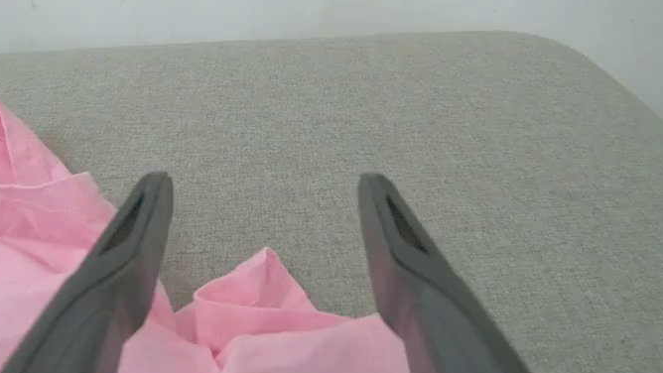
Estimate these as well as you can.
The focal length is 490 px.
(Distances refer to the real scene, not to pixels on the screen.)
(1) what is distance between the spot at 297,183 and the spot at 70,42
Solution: ~421 mm
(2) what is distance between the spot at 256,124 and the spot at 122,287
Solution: ~251 mm
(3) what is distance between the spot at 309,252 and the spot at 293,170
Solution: ~60 mm
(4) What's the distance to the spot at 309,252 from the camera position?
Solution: ~250 mm
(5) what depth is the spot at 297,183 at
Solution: ~284 mm
